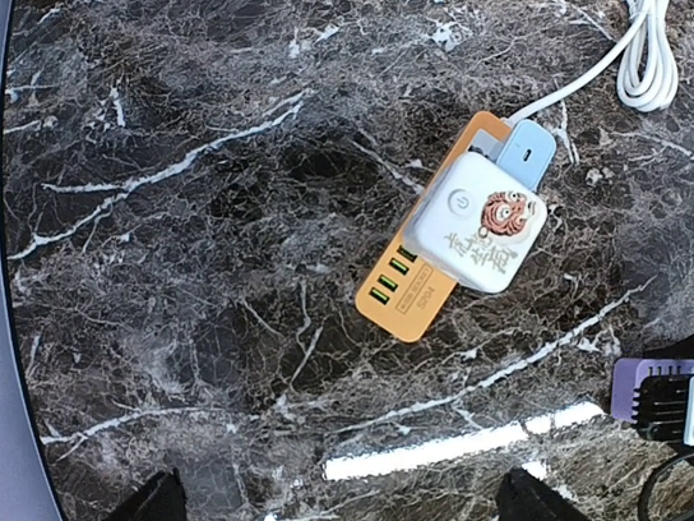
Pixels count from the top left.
How far is the surface at [300, 496] from where the picture was taken? Reply in plain English. Answer: The camera is separated from the surface at [300, 496] by 29.4 centimetres.
dist the surface at [618, 474] to the surface at [471, 307]? Reply in plain English. Answer: The surface at [618, 474] and the surface at [471, 307] sit about 20.6 centimetres from each other.
Distance of the surface at [300, 496] relative to the surface at [262, 31]? Reply in plain English. Answer: A straight line from the surface at [262, 31] to the surface at [300, 496] would be 35.6 centimetres long.
Give the depth of the surface at [262, 31] relative to the camera. Reply in plain English. Answer: Relative to the camera, the surface at [262, 31] sits at a depth of 30.7 centimetres.
Distance, the surface at [597, 478] to the surface at [176, 197]? Reply in plain English. Answer: The distance from the surface at [597, 478] to the surface at [176, 197] is 40.4 centimetres.
How far from the camera would you say the surface at [597, 478] is? Reply in plain English. Answer: The camera is separated from the surface at [597, 478] by 29.2 centimetres.
What's the range from the camera to the surface at [471, 307]? Reply in plain English. Answer: The depth of the surface at [471, 307] is 29.8 centimetres.
